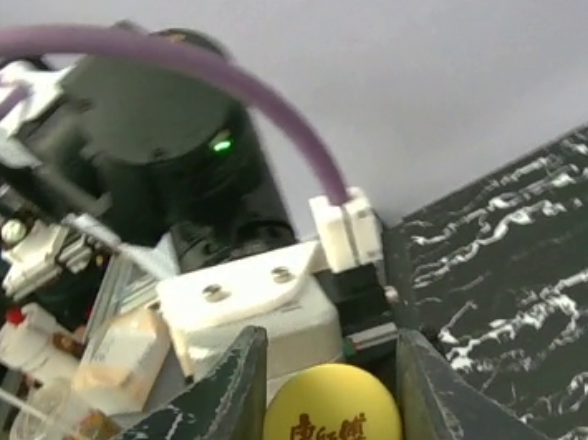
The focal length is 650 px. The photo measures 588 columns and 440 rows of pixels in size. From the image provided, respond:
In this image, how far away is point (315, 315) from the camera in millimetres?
171

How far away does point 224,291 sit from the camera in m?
0.183

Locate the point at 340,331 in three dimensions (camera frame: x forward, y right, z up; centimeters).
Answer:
(17.8, 1.3, -3.1)

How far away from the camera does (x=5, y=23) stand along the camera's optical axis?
2.495 feet

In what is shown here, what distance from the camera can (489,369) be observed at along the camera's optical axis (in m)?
0.589

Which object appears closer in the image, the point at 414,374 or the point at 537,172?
the point at 414,374

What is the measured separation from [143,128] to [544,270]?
51.0 cm

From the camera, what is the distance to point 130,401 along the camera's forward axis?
0.871 metres

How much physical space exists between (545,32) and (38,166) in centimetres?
60.4

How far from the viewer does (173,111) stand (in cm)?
22.5

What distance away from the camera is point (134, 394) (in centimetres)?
87.7

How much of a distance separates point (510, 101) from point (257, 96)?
66.6 centimetres

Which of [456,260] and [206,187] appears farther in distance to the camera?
[456,260]

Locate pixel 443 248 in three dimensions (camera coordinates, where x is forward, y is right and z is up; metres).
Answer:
(0.745, 0.174, -0.034)

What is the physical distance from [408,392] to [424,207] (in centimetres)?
74.0

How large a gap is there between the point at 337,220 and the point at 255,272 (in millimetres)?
31

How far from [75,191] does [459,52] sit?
556mm

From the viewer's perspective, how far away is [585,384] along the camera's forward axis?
0.518 metres

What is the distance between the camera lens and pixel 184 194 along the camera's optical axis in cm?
23.9

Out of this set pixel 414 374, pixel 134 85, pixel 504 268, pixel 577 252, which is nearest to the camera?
pixel 414 374

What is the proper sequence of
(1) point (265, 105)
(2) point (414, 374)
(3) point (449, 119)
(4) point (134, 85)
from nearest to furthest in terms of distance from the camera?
(2) point (414, 374) < (1) point (265, 105) < (4) point (134, 85) < (3) point (449, 119)

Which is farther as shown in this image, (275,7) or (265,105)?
(275,7)

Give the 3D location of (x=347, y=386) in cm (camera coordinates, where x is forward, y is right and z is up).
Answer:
(11.2, 0.9, -2.9)
